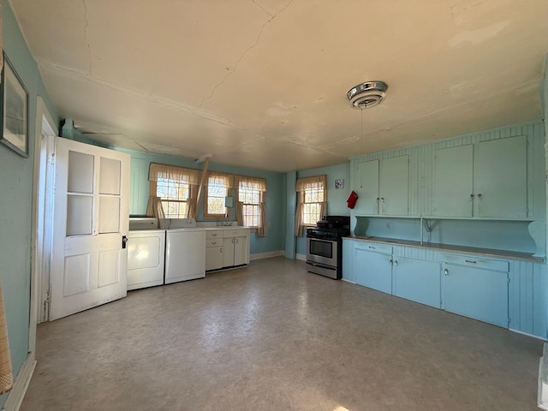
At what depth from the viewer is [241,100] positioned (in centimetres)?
243

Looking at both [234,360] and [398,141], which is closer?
[234,360]

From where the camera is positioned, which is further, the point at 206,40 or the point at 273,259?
the point at 273,259

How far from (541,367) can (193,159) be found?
569 cm

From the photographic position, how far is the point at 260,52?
170cm

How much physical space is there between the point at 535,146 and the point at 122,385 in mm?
4869

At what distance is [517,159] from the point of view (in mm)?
2906

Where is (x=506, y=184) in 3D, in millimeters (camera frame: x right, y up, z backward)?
(2971, 268, -2971)

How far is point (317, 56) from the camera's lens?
1.72 meters

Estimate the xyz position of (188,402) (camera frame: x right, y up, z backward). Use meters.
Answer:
(-0.59, -1.37, -1.62)

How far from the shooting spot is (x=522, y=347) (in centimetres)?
237

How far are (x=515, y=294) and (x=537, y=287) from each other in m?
0.21

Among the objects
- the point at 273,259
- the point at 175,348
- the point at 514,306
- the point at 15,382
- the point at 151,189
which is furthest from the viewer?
the point at 273,259

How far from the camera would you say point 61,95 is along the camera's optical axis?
2391 millimetres

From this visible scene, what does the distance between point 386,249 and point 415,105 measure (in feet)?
7.66

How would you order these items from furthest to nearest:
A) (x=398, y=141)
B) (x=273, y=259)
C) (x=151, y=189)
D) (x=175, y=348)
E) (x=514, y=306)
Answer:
1. (x=273, y=259)
2. (x=151, y=189)
3. (x=398, y=141)
4. (x=514, y=306)
5. (x=175, y=348)

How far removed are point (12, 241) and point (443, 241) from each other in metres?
5.00

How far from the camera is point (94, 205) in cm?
309

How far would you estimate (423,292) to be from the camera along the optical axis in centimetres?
344

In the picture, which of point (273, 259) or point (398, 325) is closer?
point (398, 325)

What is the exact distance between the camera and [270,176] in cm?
667

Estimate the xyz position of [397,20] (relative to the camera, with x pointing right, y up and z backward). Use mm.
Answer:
(746, 1118, -1402)

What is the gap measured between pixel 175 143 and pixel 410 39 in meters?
3.59
